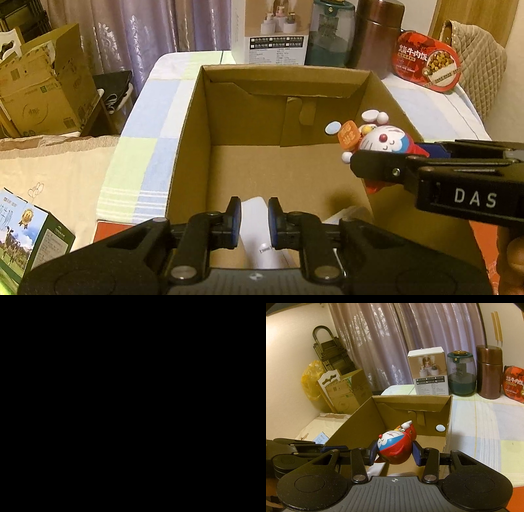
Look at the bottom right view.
Determine whether the spot at (394, 380) is located at a distance greater than 30 in from the camera.
1. No
2. Yes
Answer: 2. Yes
Which one is closer to the lens, the spot at (466, 348) or the cardboard box at (369, 422), in this image?
1. the spot at (466, 348)
2. the cardboard box at (369, 422)
Answer: 2. the cardboard box at (369, 422)
Is it the case that the spot at (339, 436) lies farther from the camera than the spot at (460, 344)?
1. Yes
2. No
Answer: 2. No
Judging by depth only, is the spot at (306, 393) nearer to the viewer than the spot at (377, 432)?
1. Yes
2. No
Answer: 2. No
how far away is the spot at (426, 374) from the camera in this shot
1. 4.8 in
2. 15.9 in
3. 8.8 in
Answer: 2. 15.9 in
